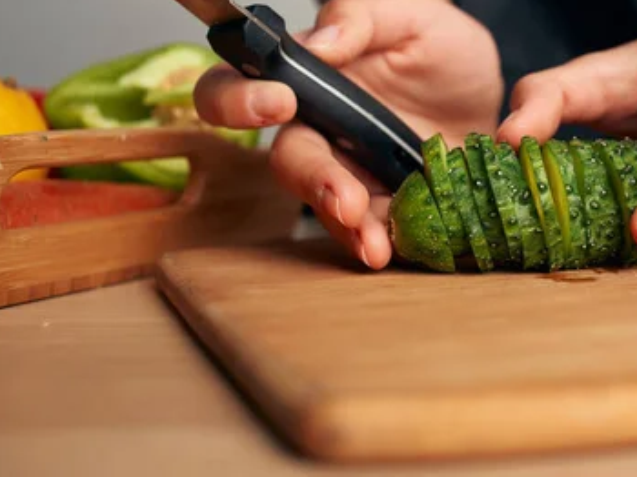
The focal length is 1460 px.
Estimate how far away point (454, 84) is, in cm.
57.4
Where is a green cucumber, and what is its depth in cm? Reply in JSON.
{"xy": [535, 204], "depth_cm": 43.5}
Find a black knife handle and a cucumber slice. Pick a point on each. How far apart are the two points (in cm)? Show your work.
Black knife handle: pixel (321, 95), depth ≈ 47.5 cm
Cucumber slice: pixel (485, 202), depth ≈ 43.7 cm
Difference across the image ≈ 6.3 cm
Depth difference = 47.5 - 43.7 = 3.8 cm
Distance = √(difference across the image² + depth difference²) = √(6.3² + 3.8²) = 7.4 cm
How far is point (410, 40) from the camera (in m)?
0.550
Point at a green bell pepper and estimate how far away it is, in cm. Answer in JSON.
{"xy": [139, 108], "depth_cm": 65.2}
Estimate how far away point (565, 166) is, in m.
0.438
